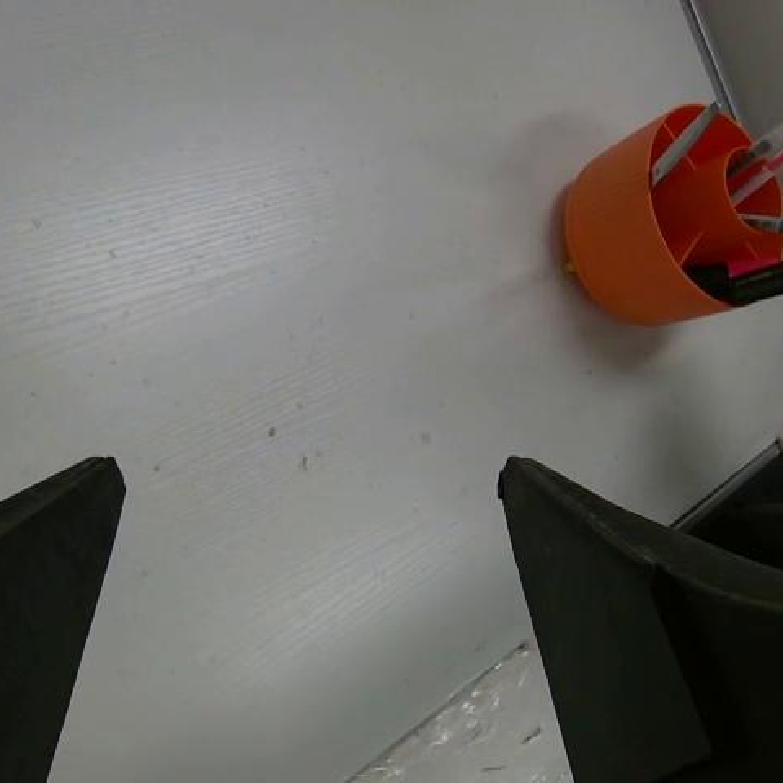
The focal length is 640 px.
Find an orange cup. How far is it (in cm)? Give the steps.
Pixel: (633, 235)
Edges: (637, 131), (699, 315)
Size in pixels = sqrt((699 - 637)^2 + (315 - 131)^2) = 194 px
Real size ≈ 13.4 cm
Depth = focal length * real size / size in pixels = 640 * 13.4 / 194 = 44.2 cm
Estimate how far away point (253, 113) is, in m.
0.40
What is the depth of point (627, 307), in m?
0.47
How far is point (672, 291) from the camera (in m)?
0.44
